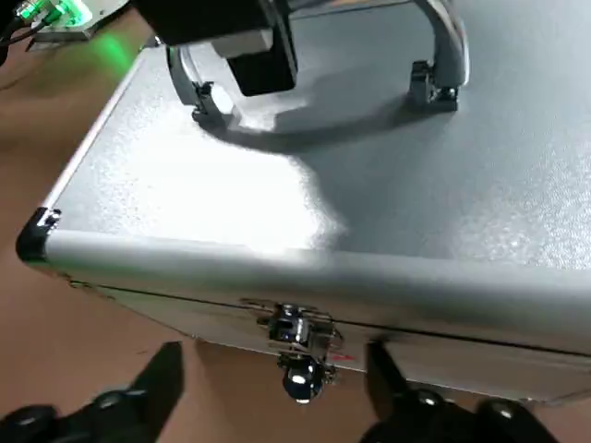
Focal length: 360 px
Q: According to the camera on the gripper, do we move up or down to point at the latch at pixel (298,331)? Reply in plain English.
A: Looks like up.
Q: Lateral offset, tool tip to the latch at pixel (298,331), in m? Reply in plain English.
A: That's 0.009 m right.
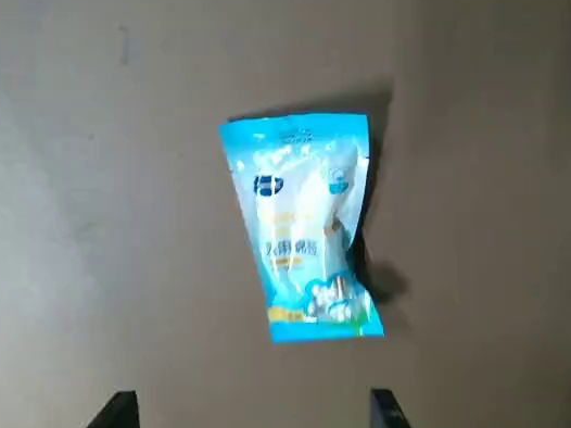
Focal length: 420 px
Q: According to the camera on the gripper, do we move up or down to point at the blue swab packet at pixel (306,231)? Reply in plain English.
A: Looks like up.
Q: Lateral offset, tool tip to the blue swab packet at pixel (306,231), in m? Reply in plain English.
A: That's 0.026 m right.
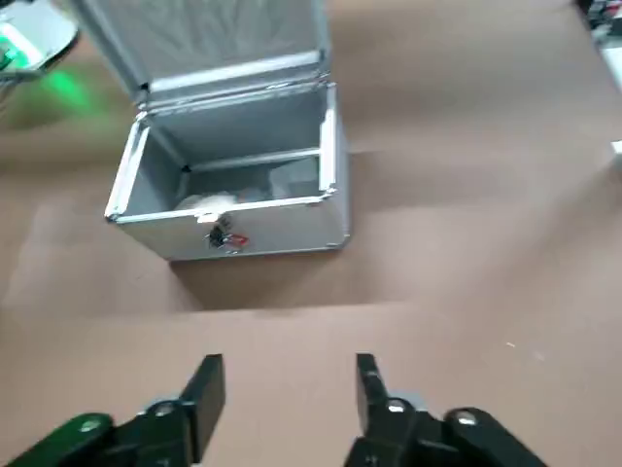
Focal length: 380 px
Q: According to the camera on the gripper, do we move up or down to point at the box at pixel (233,229)? Reply in plain English.
A: Looks like up.
Q: Lateral offset, tool tip to the box at pixel (233,229), in m? Reply in plain English.
A: That's 0.076 m left.
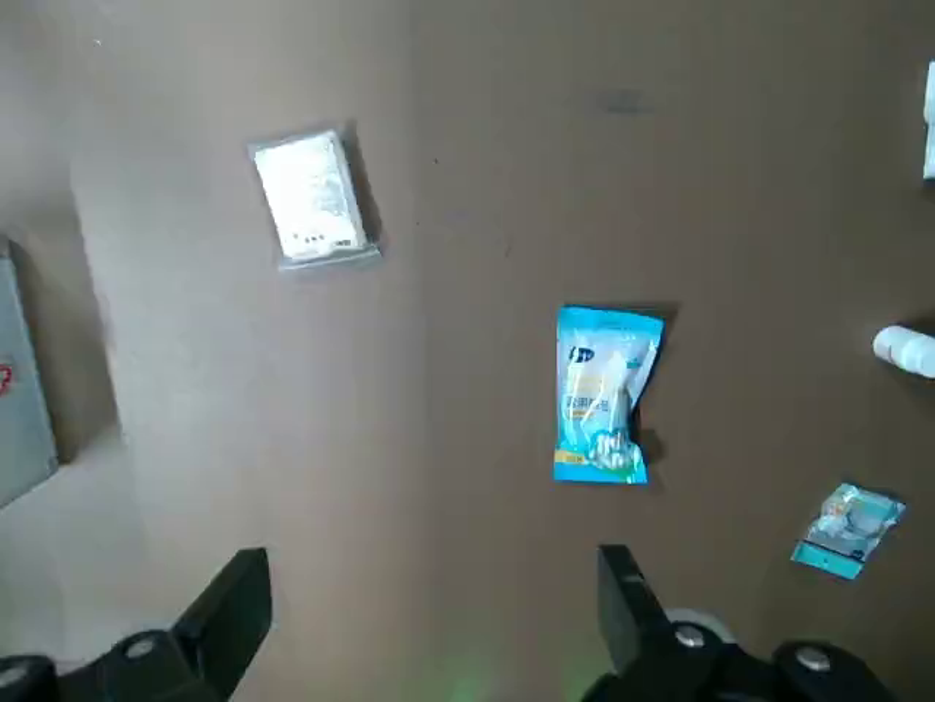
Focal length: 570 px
Q: According to the camera on the gripper, do we move up or down to point at the white packet at pixel (314,198)? Reply in plain English.
A: Looks like up.
Q: Lateral offset, tool tip to the bright blue packet at pixel (604,391), in m? Reply in plain English.
A: That's 0.133 m right.
